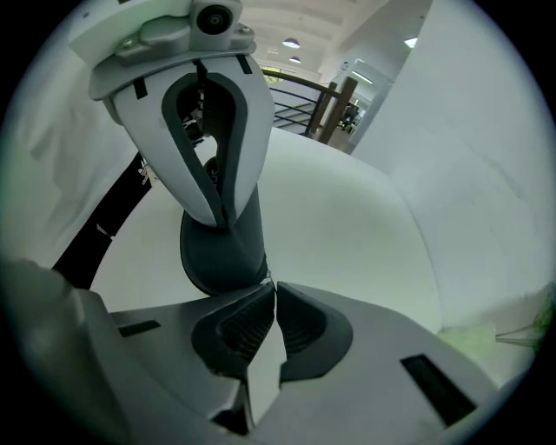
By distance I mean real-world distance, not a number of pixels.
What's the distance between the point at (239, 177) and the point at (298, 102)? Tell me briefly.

Best guess: 258.5 centimetres.

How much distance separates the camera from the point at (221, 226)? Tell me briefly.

Estimated at 7.9 centimetres.

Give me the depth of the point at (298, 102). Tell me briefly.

Around 175.6 centimetres.

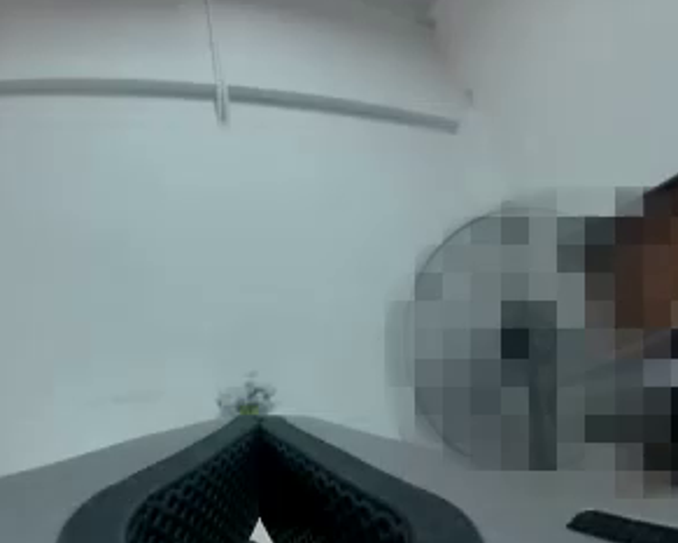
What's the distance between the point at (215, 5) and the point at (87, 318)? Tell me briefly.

Best guess: 156.5 centimetres.

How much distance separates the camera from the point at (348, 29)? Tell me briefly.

Estimated at 173.3 centimetres.

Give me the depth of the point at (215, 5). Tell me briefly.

Around 137.6 centimetres.

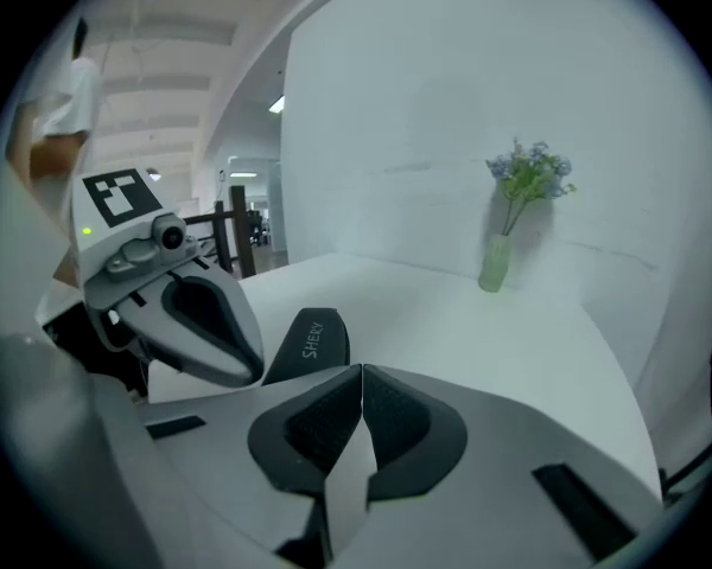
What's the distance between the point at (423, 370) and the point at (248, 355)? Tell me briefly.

Best guess: 17.3 centimetres.

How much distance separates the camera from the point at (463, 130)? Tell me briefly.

Estimated at 30.1 centimetres.

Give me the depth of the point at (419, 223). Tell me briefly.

Around 46.0 centimetres.

